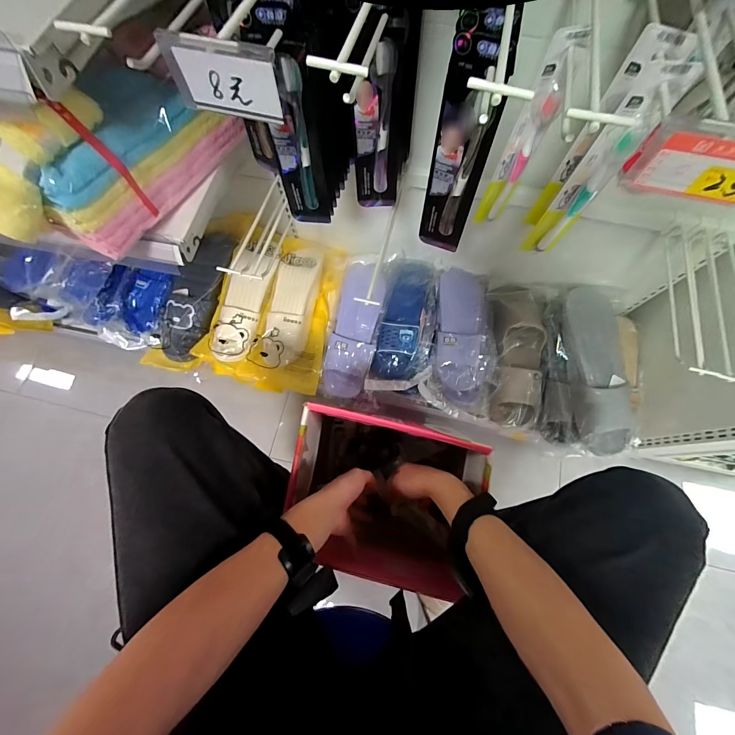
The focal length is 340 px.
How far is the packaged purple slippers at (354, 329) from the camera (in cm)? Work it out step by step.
Edges: (372, 261), (338, 398)
Physical size across the view ≈ 34.7 cm
Size in pixels = √((372 − 338)² + (398 − 261)²) = 141 px
Depth = focal length × physical size / size in pixels = 340 × 34.7 / 141 = 83.7 cm
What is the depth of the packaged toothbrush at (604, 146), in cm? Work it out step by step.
Edges: (681, 60), (524, 250)
Physical size across the view ≈ 26.8 cm
Size in pixels = √((681 − 524)² + (250 − 60)²) = 246 px
Depth = focal length × physical size / size in pixels = 340 × 26.8 / 246 = 37.0 cm
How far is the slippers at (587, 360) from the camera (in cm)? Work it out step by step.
Edges: (596, 286), (585, 452)
Physical size across the view ≈ 38.2 cm
Size in pixels = √((596 − 585)² + (452 − 286)²) = 166 px
Depth = focal length × physical size / size in pixels = 340 × 38.2 / 166 = 78.2 cm
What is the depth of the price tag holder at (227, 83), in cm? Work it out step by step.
Edges: (156, 32), (282, 123)
Physical size across the view ≈ 10.9 cm
Size in pixels = √((282 − 156)² + (123 − 32)²) = 155 px
Depth = focal length × physical size / size in pixels = 340 × 10.9 / 155 = 23.9 cm
